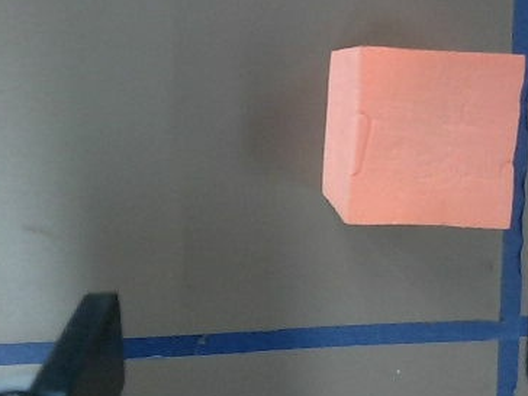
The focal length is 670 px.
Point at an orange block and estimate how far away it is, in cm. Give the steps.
Position in the image: (422, 121)
Edge pixels: (418, 224), (427, 52)
Apparent span = √((427 − 418)² + (224 − 52)²) = 172 px
True span ≈ 5.5 cm
Depth = focal length × true span ÷ apparent span = 670 × 5.5 ÷ 172 = 21.4 cm
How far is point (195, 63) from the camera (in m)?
0.257
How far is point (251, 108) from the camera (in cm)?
26.0
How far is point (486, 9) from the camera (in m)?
0.272
